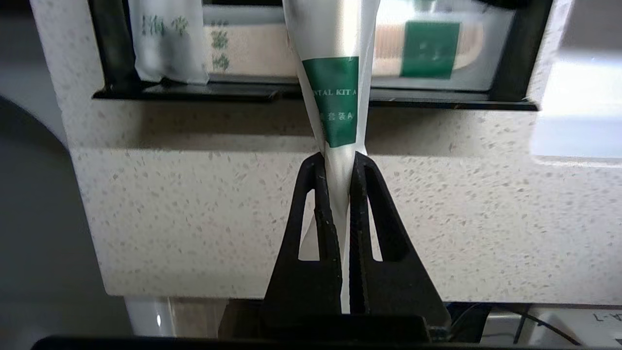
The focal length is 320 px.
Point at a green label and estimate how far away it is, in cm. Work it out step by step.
Location: (430, 39)
Opposite edges: (403, 47), (456, 52)
Span in pixels = √((456 − 403)² + (52 − 47)²) = 53 px
Actual span ≈ 2.8 cm
Distance = focal length × actual span ÷ span in pixels = 320 × 2.8 ÷ 53 = 16.9 cm
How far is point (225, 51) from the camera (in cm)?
17.2
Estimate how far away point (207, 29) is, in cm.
16.8
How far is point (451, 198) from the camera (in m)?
0.23
